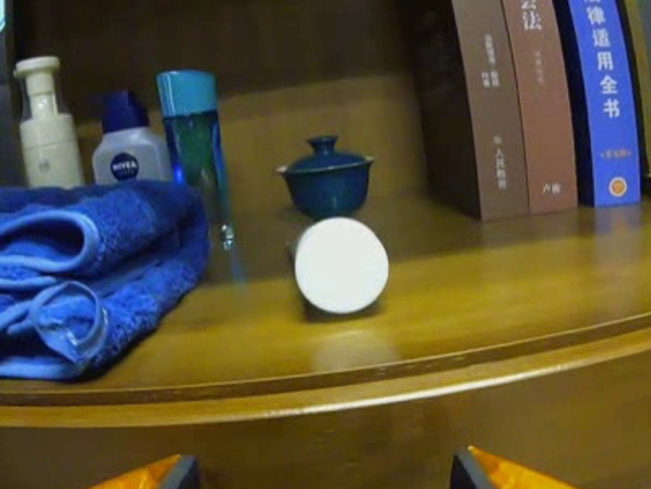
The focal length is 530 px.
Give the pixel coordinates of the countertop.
(569, 283)
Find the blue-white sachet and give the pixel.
I can't find the blue-white sachet in this picture.
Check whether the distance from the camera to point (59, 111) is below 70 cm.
Yes
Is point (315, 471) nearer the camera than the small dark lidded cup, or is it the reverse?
Point (315, 471)
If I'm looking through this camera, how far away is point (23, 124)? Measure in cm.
Approx. 34.7 cm
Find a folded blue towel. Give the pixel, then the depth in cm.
(10, 273), 17.7 cm
